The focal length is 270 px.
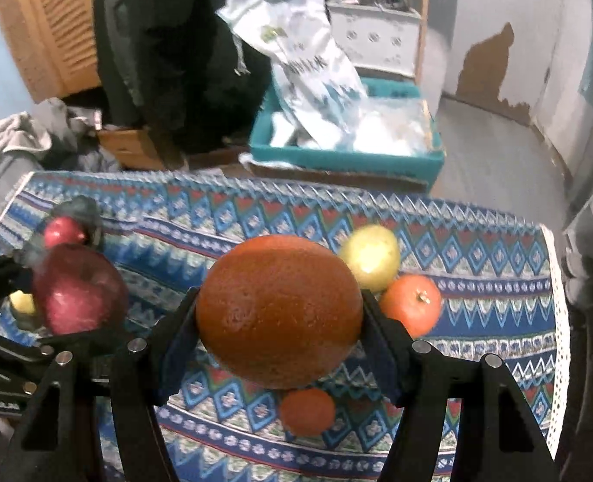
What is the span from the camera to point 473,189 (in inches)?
32.95

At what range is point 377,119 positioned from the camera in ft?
1.40

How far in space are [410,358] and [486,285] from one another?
11.08 inches

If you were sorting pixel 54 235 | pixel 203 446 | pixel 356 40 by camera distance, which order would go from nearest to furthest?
pixel 203 446, pixel 54 235, pixel 356 40

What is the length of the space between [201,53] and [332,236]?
50.4 centimetres

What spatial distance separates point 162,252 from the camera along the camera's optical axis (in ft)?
0.98

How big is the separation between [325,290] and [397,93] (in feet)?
2.06

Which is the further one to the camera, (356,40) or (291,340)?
(356,40)

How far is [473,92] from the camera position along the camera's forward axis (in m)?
1.10

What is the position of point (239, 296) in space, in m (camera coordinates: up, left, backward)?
(-0.018, 0.018, -0.083)

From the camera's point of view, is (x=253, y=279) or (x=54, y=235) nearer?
(x=253, y=279)

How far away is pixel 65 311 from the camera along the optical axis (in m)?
0.10

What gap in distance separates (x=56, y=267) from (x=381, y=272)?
25.3cm

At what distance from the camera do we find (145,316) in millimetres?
259

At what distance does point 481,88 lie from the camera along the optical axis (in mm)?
1056

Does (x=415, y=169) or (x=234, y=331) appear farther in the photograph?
(x=415, y=169)

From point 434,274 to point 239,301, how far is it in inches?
10.73

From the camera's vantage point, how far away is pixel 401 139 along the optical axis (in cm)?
43.2

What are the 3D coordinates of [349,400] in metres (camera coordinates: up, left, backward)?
(-0.157, -0.054, -0.225)

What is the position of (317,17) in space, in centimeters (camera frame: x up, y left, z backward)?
(44.5, -5.2, -39.5)

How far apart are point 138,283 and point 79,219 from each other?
189 millimetres

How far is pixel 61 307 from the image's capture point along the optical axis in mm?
97

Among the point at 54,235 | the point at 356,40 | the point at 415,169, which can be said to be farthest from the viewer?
the point at 356,40
